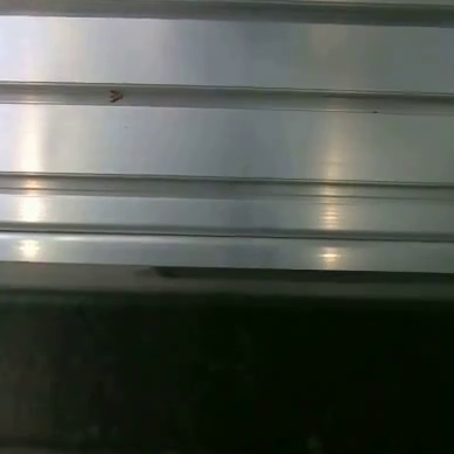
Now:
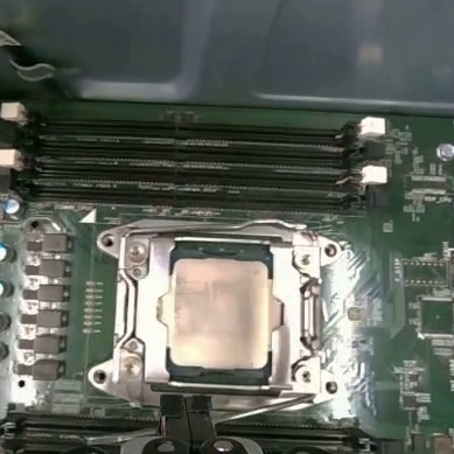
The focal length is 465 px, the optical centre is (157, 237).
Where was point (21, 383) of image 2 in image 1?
out of view
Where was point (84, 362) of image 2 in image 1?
out of view
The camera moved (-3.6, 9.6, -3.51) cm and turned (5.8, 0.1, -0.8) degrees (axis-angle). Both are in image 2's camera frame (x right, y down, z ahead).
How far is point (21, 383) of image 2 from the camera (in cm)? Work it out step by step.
In image 1: out of view, so can't triangulate
Depth ≈ 18.7 cm
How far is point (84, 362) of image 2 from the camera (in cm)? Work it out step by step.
In image 1: out of view, so can't triangulate
Depth ≈ 18.8 cm
